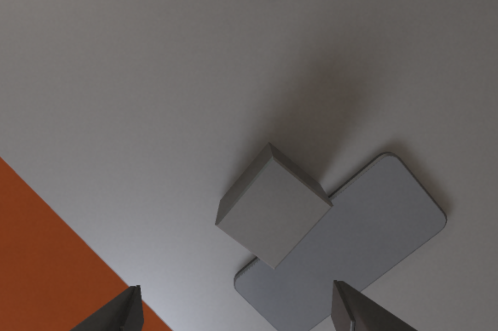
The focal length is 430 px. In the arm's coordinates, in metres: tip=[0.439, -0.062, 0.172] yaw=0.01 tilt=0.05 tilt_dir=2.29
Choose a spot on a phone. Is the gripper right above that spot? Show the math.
Phone: pixel (344, 246)
Spot straight below the gripper: (241, 221)
Offset right in the image ≈ 0.078 m
Offset up in the image ≈ -0.039 m
Image right, in the arm's axes = (cos(yaw), sin(yaw)) = (cos(0.01), sin(0.01)) = (1.000, 0.010)
Image up, in the arm's axes = (-sin(yaw), cos(yaw)) = (-0.010, 1.000)
Move = offset right × image right + offset up × image up = 0.078 × (1.000, 0.010) + (-0.039) × (-0.010, 1.000) = (0.078, -0.038) m
Target = tip + move = (0.439, -0.062) + (0.078, -0.038) = (0.517, -0.100) m
Distance to move = √(0.078² + (-0.038)²) = 0.087 m
Lined up (within 0.02 m)? 0.087 ≥ 0.02, so no
